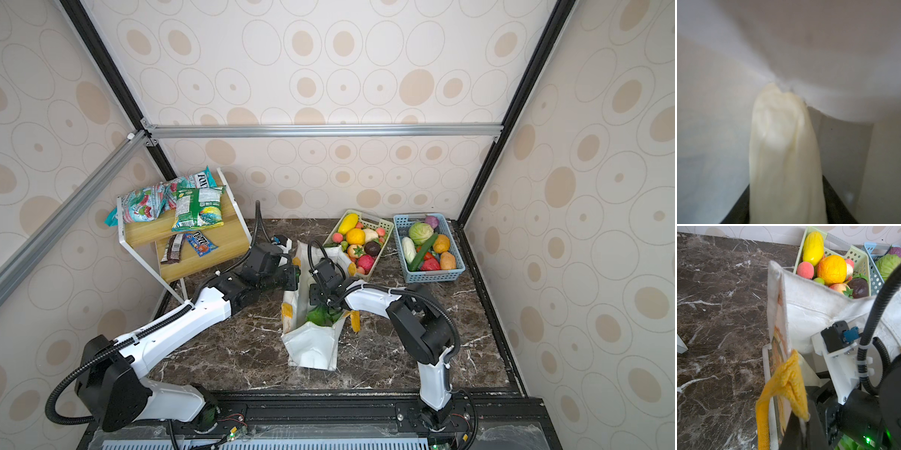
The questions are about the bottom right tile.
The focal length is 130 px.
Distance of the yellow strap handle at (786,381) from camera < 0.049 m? Nope
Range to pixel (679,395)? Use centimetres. 24.7 cm
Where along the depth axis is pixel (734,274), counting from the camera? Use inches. 13.8 in
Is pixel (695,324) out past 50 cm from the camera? Nope
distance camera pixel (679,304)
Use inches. 11.8 in
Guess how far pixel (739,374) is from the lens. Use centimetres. 27.4 cm
